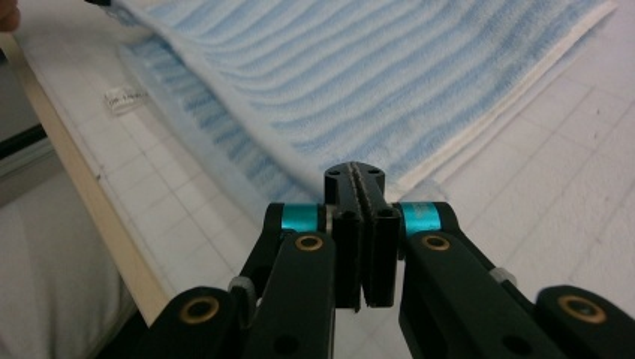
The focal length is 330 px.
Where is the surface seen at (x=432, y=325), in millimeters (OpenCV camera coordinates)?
(22, 28, 62)

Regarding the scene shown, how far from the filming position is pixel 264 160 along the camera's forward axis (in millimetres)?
176

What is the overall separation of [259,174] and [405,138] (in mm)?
80

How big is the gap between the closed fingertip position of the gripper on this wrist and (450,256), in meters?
0.051

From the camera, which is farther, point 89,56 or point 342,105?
point 89,56

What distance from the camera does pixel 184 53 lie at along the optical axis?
0.788 feet

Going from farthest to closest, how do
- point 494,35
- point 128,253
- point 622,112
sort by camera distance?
point 494,35
point 622,112
point 128,253

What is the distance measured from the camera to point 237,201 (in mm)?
162

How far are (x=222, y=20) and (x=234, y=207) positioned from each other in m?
0.189

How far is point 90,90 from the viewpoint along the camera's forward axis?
9.19 inches

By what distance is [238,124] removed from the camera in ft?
0.642

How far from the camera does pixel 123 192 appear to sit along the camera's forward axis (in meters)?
0.174

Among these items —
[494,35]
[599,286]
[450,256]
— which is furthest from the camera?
[494,35]

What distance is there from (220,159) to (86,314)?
0.255 meters

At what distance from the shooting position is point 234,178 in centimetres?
17.1

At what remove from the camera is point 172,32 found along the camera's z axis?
0.254 meters

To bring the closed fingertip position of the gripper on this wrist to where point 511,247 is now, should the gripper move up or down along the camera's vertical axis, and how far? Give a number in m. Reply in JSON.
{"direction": "down", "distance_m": 0.022}

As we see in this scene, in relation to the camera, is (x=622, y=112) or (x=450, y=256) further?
(x=622, y=112)

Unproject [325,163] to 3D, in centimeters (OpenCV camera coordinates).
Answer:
(0.5, -0.8, 17.0)

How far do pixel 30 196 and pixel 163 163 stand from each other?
0.914 ft

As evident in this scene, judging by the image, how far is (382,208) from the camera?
0.081 metres

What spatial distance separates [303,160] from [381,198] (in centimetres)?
9.0

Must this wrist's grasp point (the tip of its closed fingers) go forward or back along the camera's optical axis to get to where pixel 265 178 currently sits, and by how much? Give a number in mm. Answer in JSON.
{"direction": "forward", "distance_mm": 56}

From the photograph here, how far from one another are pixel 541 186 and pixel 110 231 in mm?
208

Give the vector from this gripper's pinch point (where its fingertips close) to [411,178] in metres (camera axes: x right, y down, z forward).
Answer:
(0.037, -0.007, 0.048)

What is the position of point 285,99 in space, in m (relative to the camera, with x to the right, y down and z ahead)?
(-0.020, -0.050, 0.204)
